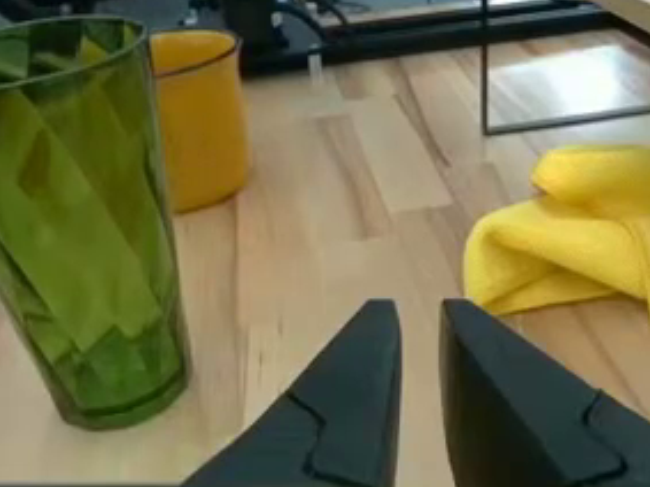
Operator: In this photo, does pixel (320,389) lie less than 2in from the point the shot was taken from?
Robot: Nope
Operator: Let me know the depth of pixel (276,90). Measure in inches.
Robot: 26.4in
Operator: At what distance from the camera does pixel (93,56) appear? Measure in inches.
Robot: 11.9in
Operator: how far away is pixel (547,14) from the camera in this shot
Measure in inches.
Robot: 29.1in
Operator: Is pixel (458,76) more distant from the camera than 10in?
Robot: Yep
Operator: which one is more distant pixel (274,256) or pixel (396,111)
Robot: Pixel (396,111)
Operator: What distance separates pixel (274,256) from pixel (396,111)? Measure in inches.
Robot: 8.7in
